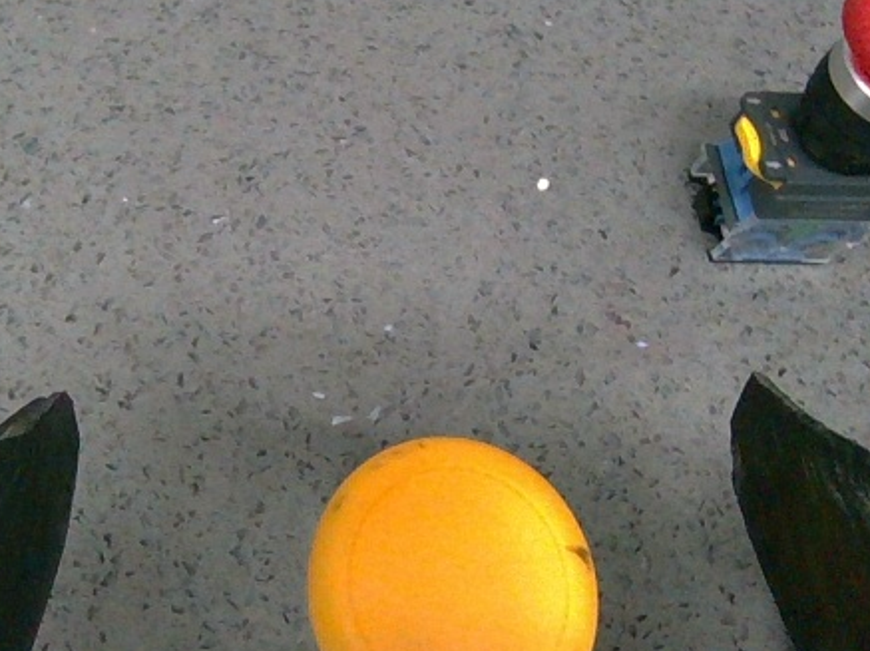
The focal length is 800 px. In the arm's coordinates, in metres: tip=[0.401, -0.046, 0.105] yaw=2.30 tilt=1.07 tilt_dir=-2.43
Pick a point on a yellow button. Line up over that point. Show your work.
Yellow button: pixel (456, 572)
Where the gripper would land: (380, 430)
Gap right in the image ≈ 0.009 m
Gap up in the image ≈ -0.019 m
Image right, in the arm's axes = (cos(yaw), sin(yaw)) = (cos(2.30), sin(2.30)) = (-0.666, 0.746)
Image up, in the arm's axes = (-sin(yaw), cos(yaw)) = (-0.746, -0.666)
Move = gap right · image right + gap up · image up = 0.009 · (-0.666, 0.746) + (-0.019) · (-0.746, -0.666) = (0.008, 0.019) m
Target = tip + move = (0.401, -0.046) + (0.008, 0.019) = (0.409, -0.027) m
Distance to move = √(0.008² + 0.019²) = 0.021 m
Already lined up (within 0.02 m)? 0.021 ≥ 0.02, so no
